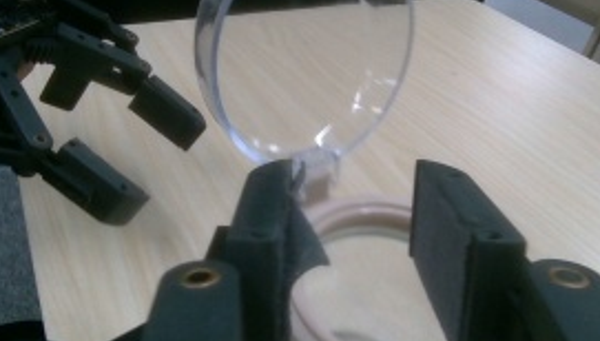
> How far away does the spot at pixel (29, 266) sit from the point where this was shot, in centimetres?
Maybe 101.8cm.
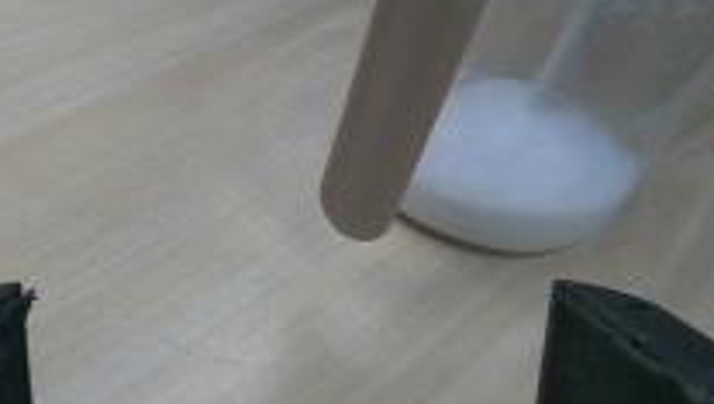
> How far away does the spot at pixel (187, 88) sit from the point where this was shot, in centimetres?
Maybe 22.7cm.
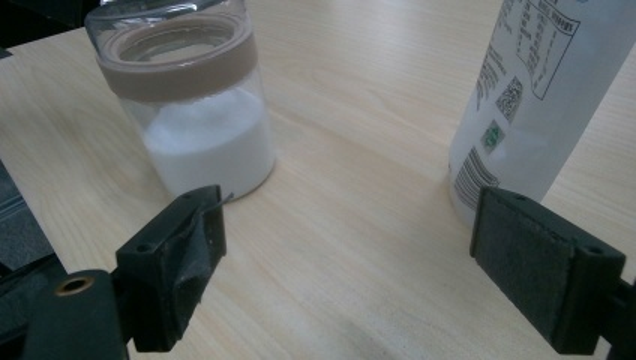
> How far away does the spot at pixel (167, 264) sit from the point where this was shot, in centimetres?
Maybe 6.5cm.
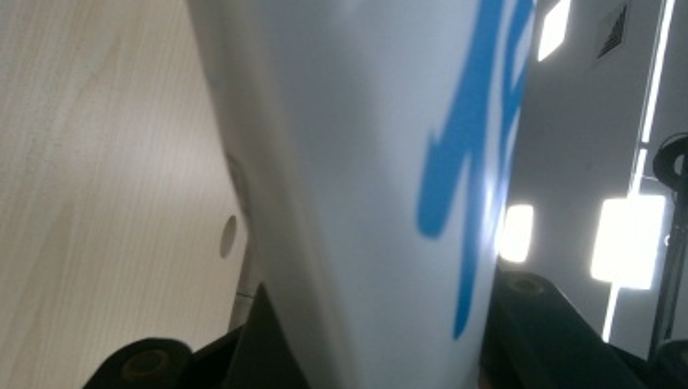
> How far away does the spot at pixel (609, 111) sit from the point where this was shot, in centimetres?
Maybe 221.4cm.
